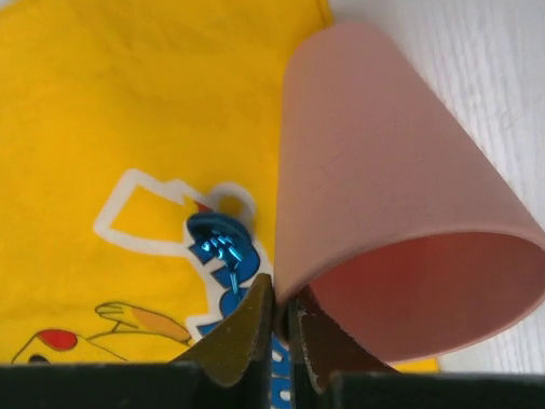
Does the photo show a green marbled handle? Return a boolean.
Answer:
False
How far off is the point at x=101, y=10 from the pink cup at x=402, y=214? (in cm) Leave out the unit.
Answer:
21
